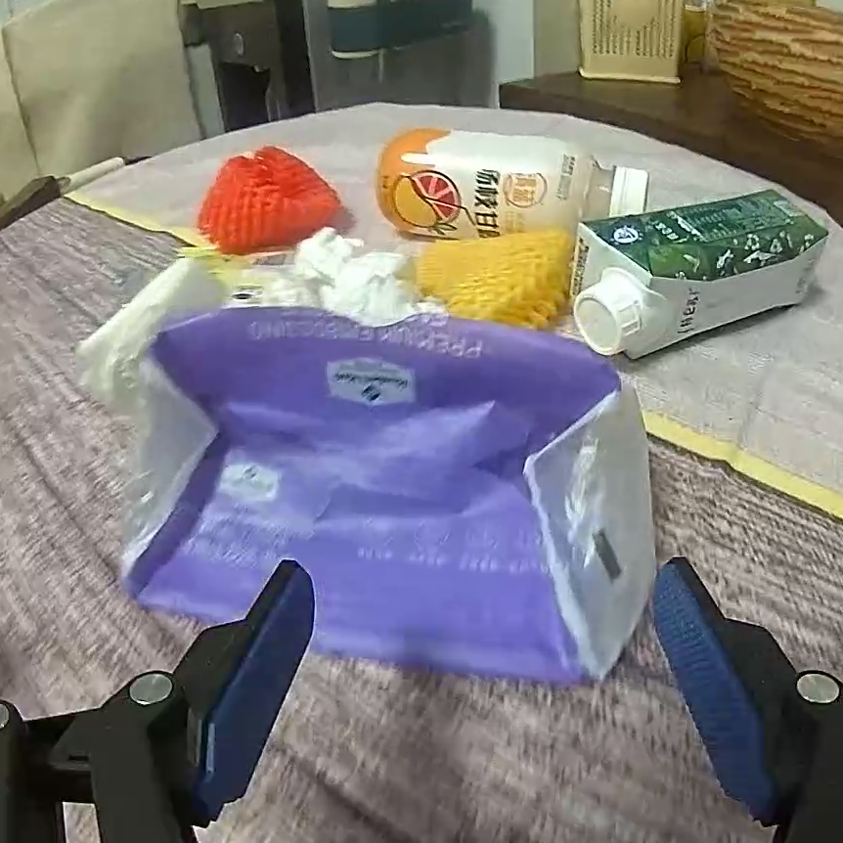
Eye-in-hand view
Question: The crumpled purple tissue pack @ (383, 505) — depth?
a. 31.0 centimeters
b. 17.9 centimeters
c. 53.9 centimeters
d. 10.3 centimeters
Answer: b. 17.9 centimeters

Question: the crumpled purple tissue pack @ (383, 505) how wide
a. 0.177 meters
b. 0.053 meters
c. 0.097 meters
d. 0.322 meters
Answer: c. 0.097 meters

